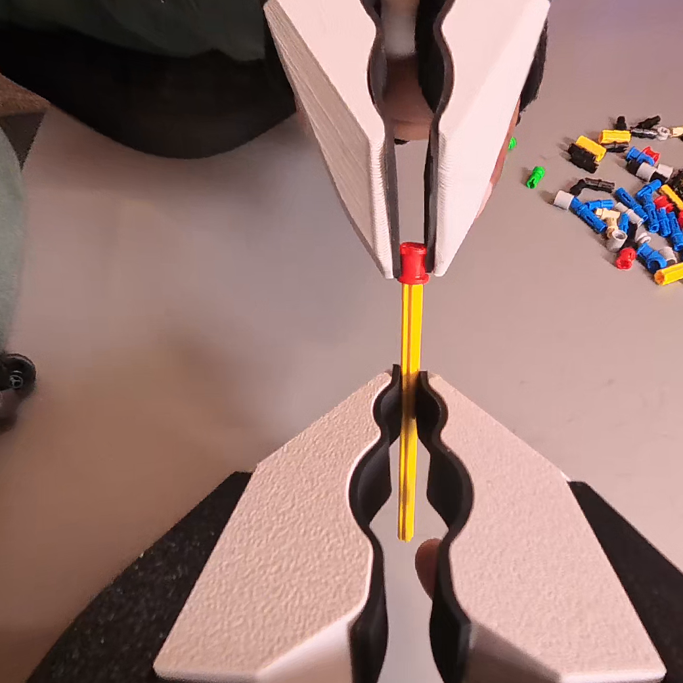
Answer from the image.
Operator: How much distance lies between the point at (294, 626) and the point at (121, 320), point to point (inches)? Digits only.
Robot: 7.7
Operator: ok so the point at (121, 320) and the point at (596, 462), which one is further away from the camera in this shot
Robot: point at (121, 320)
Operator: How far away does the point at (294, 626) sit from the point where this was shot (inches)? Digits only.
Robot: 2.6
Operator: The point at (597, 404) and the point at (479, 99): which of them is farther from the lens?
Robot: point at (597, 404)
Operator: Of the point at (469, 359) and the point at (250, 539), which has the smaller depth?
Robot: point at (250, 539)
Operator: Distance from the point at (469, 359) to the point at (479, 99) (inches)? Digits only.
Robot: 4.8
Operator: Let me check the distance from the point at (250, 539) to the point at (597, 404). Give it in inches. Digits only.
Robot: 6.8
